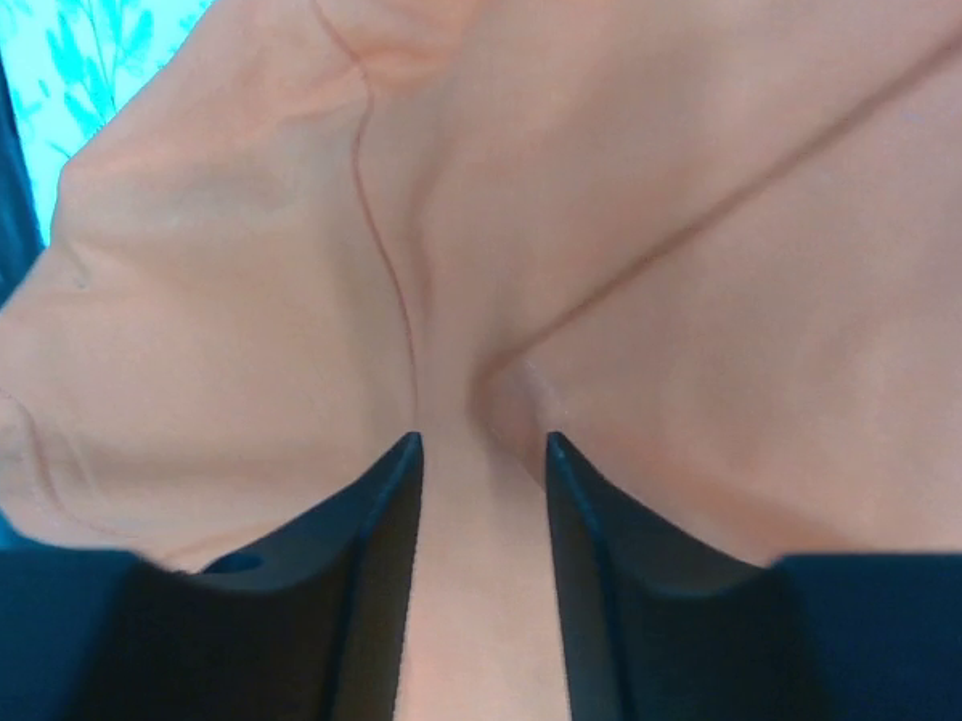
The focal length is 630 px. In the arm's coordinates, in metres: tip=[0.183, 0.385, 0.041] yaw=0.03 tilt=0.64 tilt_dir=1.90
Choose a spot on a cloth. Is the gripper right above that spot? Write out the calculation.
Cloth: pixel (665, 217)
Spot straight below the gripper: (504, 411)
Error right in the image ~ 0.039 m
Error up in the image ~ 0.052 m
Image right, in the arm's axes = (cos(yaw), sin(yaw)) = (cos(0.03), sin(0.03)) = (1.000, 0.030)
Image up, in the arm's axes = (-sin(yaw), cos(yaw)) = (-0.030, 1.000)
Move = error right * image right + error up * image up = 0.039 * (1.000, 0.030) + 0.052 * (-0.030, 1.000) = (0.037, 0.053) m
Target = tip + move = (0.183, 0.385) + (0.037, 0.053) = (0.220, 0.438) m
Length of the move = sqrt(0.037**2 + 0.053**2) = 0.065 m
Lined up (within 0.02 m)? 0.065 >= 0.02, so no
